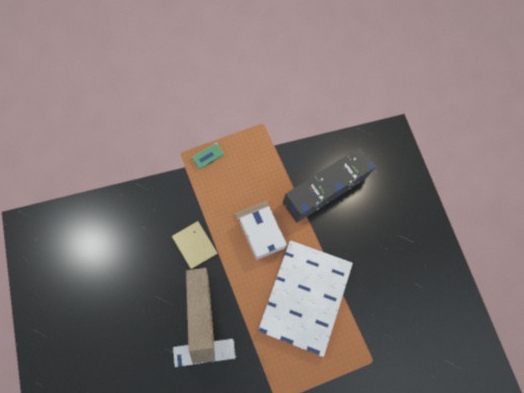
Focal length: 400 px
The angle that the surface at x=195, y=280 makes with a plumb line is 57°.
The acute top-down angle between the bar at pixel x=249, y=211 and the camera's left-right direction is 23°.
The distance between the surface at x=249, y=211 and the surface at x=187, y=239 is 161 mm.
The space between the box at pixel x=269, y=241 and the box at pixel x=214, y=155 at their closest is 167 mm.
